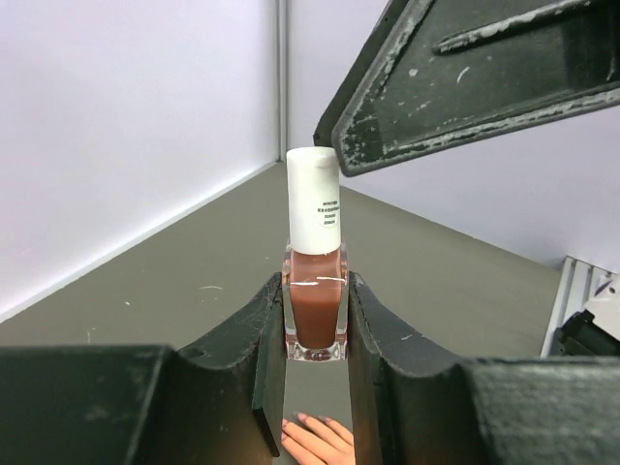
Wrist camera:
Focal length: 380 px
Tell me if the bottle near (315, 270) would slide into a 50 millimetres opening without touching the sides. Answer in JSON. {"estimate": true}
Tell me how long the bottle near (315, 270) is, end to end. (Unit: mm) Answer in JSON. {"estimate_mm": 68}
What distance separates the bottle near (315, 270) from the camera? (Unit: mm) Answer in JSON. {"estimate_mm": 112}
